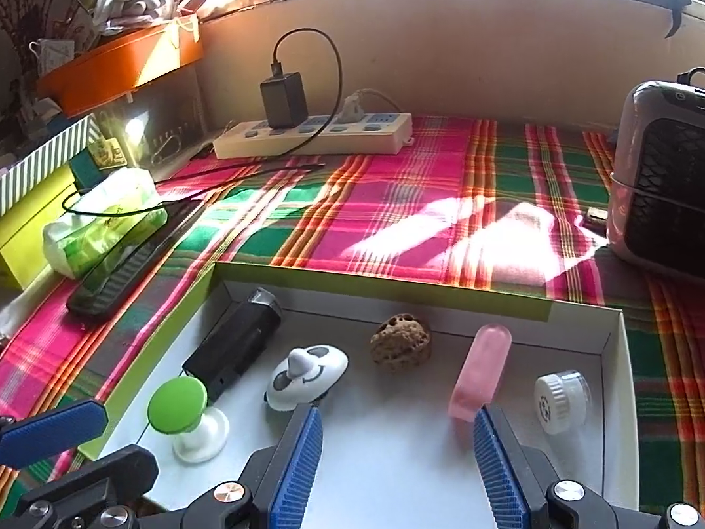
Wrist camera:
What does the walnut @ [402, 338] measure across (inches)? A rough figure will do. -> 1 inch
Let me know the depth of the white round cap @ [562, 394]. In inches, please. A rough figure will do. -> 6 inches
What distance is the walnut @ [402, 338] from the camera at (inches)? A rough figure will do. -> 8 inches
